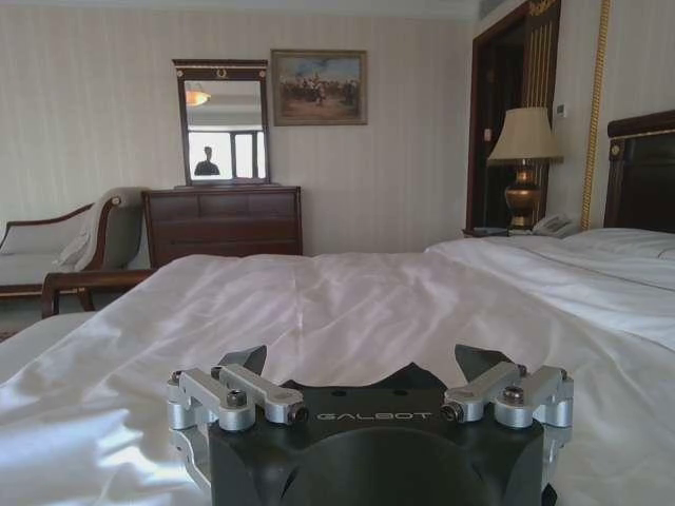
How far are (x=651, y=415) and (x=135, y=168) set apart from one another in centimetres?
365.7

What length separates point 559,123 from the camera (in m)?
2.53

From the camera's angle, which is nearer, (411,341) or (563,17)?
(411,341)

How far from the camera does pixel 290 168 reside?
3586mm

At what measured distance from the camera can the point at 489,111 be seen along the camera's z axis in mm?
3553

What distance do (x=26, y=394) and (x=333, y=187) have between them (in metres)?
3.22

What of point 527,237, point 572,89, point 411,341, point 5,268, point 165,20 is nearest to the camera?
point 411,341

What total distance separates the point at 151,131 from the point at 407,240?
2380 millimetres

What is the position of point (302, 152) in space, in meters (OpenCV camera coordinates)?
(-0.320, -0.921, 3.575)

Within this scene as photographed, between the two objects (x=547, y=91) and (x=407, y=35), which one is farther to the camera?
(x=407, y=35)

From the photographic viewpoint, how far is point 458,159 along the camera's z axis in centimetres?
378.3

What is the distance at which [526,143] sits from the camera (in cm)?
240.1

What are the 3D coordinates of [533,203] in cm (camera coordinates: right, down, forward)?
(118.0, -33.8, 252.3)

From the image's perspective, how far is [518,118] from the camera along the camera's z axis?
8.023ft

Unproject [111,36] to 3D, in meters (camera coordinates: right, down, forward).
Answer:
(-1.767, -1.730, 3.189)

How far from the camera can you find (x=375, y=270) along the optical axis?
139.5 centimetres

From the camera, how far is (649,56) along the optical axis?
75.20 inches

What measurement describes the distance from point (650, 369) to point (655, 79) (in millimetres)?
1826

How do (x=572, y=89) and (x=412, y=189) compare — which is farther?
(x=412, y=189)

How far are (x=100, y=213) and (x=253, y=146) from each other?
51.31 inches

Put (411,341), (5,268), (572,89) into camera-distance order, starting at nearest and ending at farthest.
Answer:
(411,341)
(572,89)
(5,268)

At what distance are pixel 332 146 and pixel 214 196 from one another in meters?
1.14

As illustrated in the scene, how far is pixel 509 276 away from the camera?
4.168ft
